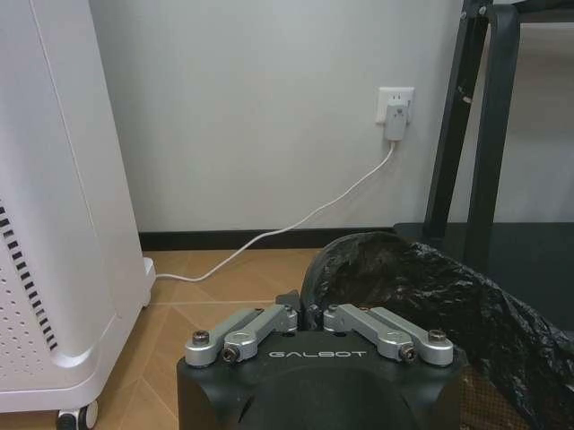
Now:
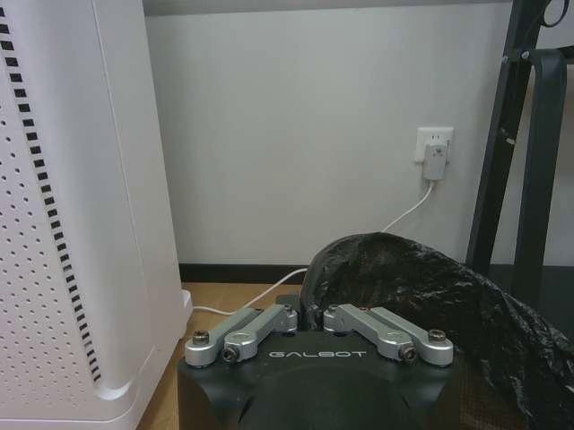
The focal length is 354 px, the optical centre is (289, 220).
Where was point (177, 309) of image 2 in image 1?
[138, 277]
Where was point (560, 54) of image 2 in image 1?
[515, 10]
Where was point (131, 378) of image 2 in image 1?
[91, 345]
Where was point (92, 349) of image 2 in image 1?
[45, 318]
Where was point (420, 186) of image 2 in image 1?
[381, 147]
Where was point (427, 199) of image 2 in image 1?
[389, 159]
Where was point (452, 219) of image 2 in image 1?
[412, 180]
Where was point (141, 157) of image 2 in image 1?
[87, 115]
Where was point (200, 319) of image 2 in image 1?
[164, 287]
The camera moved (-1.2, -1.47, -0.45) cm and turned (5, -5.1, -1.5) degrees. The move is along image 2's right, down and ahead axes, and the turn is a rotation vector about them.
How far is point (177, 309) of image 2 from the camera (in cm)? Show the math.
Same point in image 1: (138, 277)
Lens distortion: small
With the camera's turn undone = (138, 277) rotated by (-5, 5.1, 1.5) degrees = (170, 303)
Disparity in x = 170 − 177 = -7 px, too small to triangulate
Estimated depth ≈ 70.3 cm
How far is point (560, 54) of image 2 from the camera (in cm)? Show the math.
Same point in image 1: (515, 10)
Lens distortion: small
With the camera's turn undone = (515, 10) rotated by (-5, 5.1, 1.5) degrees = (555, 45)
Disparity in y = 45 − 54 = -9 px, too small to triangulate
Estimated depth ≈ 56.2 cm
